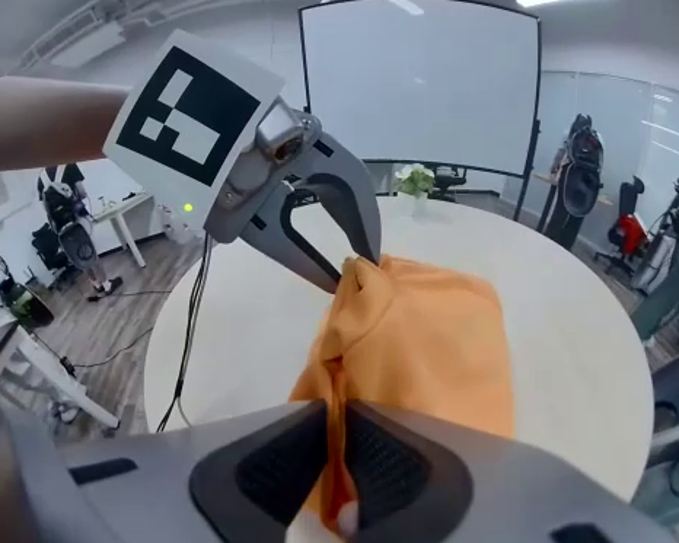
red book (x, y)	not visible
camera depth of the spot at (216,329)	30 cm
camera-nearest of the spot at (344,240) and the spot at (195,341)	the spot at (195,341)
